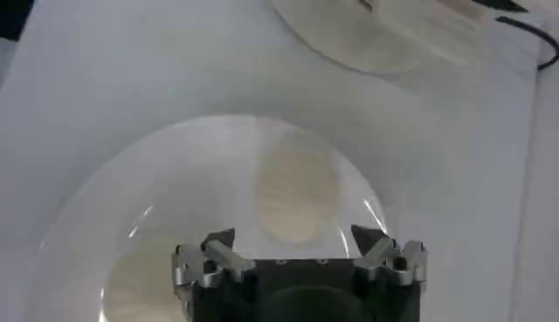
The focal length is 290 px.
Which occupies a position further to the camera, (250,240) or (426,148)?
(426,148)

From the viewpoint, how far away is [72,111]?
9.07 inches

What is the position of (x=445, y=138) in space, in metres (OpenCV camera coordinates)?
(0.204, -0.033, 0.351)

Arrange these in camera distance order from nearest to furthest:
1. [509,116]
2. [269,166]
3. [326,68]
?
[269,166], [326,68], [509,116]

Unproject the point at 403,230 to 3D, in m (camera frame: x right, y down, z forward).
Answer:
(0.137, 0.074, 0.320)

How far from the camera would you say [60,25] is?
233 millimetres

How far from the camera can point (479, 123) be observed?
370 millimetres

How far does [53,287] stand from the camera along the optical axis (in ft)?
0.666

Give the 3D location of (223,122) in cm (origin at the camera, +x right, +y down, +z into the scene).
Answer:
(-5.0, -3.7, 24.3)

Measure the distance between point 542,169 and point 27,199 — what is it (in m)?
0.576

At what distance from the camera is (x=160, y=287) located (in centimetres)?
23.7

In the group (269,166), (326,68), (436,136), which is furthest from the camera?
(436,136)

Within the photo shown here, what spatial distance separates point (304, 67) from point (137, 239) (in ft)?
0.742

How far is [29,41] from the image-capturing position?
0.225m

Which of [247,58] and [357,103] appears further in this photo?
[357,103]

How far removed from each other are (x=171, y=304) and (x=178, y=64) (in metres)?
0.210

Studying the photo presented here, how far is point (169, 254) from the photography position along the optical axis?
24.0cm

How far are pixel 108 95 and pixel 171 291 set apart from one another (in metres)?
0.174

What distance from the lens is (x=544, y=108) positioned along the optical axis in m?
0.403

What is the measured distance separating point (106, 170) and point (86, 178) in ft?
0.098

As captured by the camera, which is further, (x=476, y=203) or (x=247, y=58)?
(x=476, y=203)

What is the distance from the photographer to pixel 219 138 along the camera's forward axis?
246 millimetres

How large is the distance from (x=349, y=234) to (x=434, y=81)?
0.222 metres
